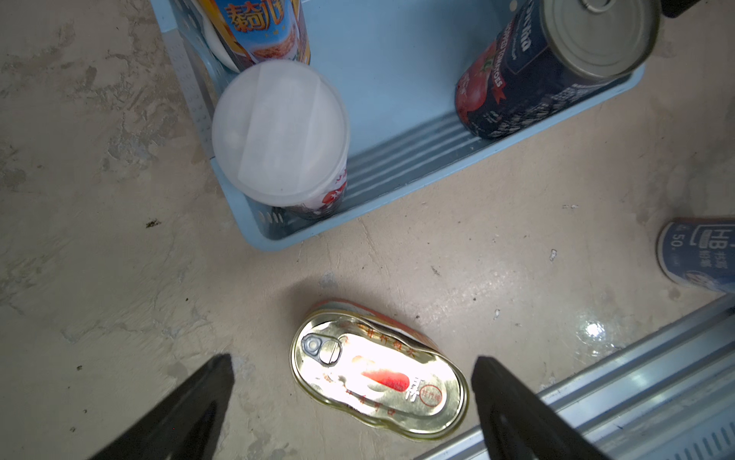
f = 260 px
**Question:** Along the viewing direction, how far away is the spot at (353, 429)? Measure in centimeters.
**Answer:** 23.8

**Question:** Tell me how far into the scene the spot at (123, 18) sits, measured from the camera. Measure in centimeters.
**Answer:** 23.8

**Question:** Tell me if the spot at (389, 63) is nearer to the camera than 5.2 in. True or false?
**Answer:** False.

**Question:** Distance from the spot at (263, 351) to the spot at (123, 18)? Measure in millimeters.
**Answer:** 317

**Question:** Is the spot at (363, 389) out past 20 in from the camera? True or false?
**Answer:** False.

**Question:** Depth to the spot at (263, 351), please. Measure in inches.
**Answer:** 9.2

